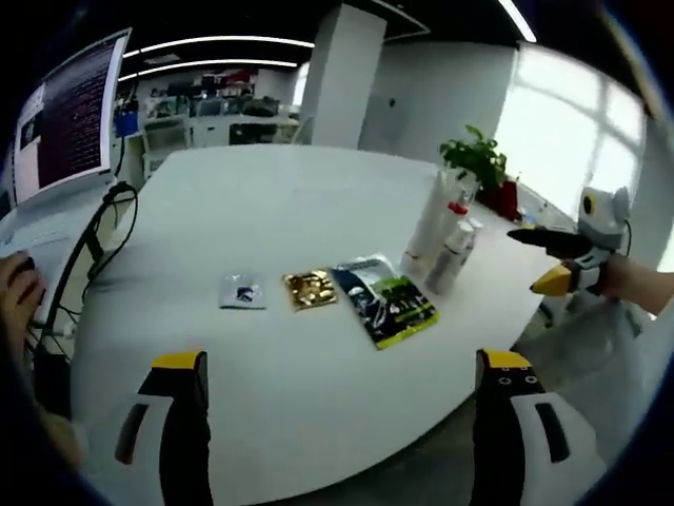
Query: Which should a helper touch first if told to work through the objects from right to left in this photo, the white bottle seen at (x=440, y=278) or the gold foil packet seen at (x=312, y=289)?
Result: the white bottle
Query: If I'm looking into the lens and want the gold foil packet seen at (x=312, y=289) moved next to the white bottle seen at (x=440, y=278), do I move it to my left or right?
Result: left
